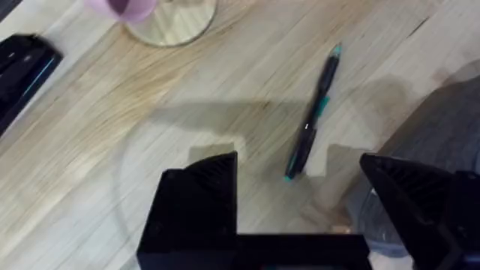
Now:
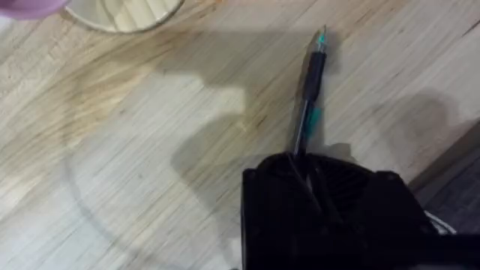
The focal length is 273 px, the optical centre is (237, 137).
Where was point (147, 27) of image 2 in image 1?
[185, 41]
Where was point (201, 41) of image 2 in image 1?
[222, 50]
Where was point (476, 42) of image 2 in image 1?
[418, 41]
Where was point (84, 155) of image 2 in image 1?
[138, 134]
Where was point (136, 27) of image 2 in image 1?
[178, 42]
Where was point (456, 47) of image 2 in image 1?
[404, 45]
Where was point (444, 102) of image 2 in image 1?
[402, 84]
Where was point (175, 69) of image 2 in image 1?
[203, 70]
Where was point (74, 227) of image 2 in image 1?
[127, 191]
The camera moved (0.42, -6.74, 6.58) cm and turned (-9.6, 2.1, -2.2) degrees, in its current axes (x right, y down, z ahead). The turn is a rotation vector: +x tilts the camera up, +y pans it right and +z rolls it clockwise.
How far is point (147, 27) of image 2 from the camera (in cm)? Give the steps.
In image 1: (185, 41)
Lens distortion: small
With the camera's turn undone = (185, 41) rotated by (9.6, -2.1, 2.2) degrees = (175, -18)
Parallax in y = -18 - 27 = -45 px
Pixels from centre = -18 - 137 = -155 px
Depth = (focal length * move down - pixels from centre * move ahead) / parallax = (273 * (-6.74) - (-155) * 6.58) / (-45) = (-1840.02 - (-1019.9)) / (-45) = -820.12 / (-45) = 18.2 cm
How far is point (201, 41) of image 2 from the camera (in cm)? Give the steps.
In image 1: (222, 50)
Lens distortion: small
With the camera's turn undone = (222, 50) rotated by (9.6, -2.1, 2.2) degrees = (215, -5)
Parallax in y = -5 - 41 = -46 px
Pixels from centre = -5 - 137 = -142 px
Depth = (focal length * move down - pixels from centre * move ahead) / parallax = (273 * (-6.74) - (-142) * 6.58) / (-46) = (-1840.02 - (-934.36)) / (-46) = -905.66 / (-46) = 19.7 cm
